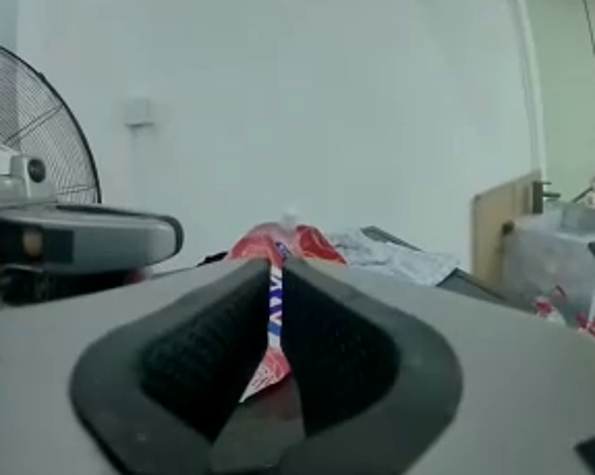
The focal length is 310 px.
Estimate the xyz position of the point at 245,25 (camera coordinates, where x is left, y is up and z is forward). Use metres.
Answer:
(0.166, 0.662, 0.829)

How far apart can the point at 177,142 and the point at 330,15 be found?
707 mm

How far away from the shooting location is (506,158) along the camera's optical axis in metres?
1.48

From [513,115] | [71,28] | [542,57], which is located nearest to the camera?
[71,28]

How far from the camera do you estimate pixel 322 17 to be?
0.91m

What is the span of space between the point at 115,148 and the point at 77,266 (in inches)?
33.42

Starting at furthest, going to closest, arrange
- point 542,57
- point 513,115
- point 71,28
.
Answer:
point 542,57 → point 513,115 → point 71,28

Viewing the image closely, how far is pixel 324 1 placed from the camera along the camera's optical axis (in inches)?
34.90

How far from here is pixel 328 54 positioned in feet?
3.15

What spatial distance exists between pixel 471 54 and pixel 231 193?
127.6cm

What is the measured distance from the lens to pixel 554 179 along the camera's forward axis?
6.748ft

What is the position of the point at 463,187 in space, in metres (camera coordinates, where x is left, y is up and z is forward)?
(-0.773, 0.188, 1.390)

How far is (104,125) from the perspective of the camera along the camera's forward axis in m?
0.80

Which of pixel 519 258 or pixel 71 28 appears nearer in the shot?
pixel 71 28

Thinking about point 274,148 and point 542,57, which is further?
point 542,57

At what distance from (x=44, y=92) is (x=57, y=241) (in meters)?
0.63

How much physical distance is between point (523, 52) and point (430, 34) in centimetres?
77.5

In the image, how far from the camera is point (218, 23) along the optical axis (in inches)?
31.42

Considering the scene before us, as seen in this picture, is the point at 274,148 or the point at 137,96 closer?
the point at 137,96

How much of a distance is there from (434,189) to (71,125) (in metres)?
1.33

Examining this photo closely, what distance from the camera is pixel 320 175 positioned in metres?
1.09

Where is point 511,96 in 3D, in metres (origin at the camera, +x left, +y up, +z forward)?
(-1.171, 0.654, 1.393)

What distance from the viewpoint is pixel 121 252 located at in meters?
0.16
